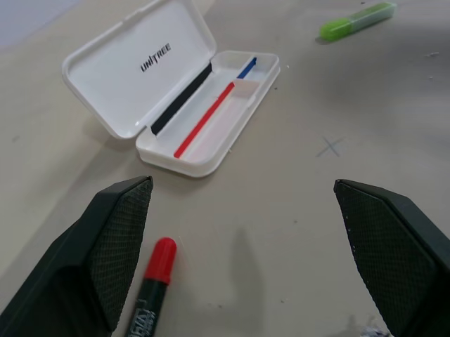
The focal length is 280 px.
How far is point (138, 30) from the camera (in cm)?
25.7
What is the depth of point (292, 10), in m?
0.44
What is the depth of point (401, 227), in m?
0.07
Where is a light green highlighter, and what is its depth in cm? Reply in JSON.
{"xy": [335, 29], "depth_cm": 35.4}
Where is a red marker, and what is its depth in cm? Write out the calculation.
Location: (157, 279)
Edges: (142, 285), (164, 292)
Span in pixels = sqrt((164 - 142)^2 + (292 - 285)^2) = 23 px
Actual span ≈ 1.6 cm
Distance from the camera = focal length * actual span / span in pixels = 280 * 1.6 / 23 = 19.5 cm
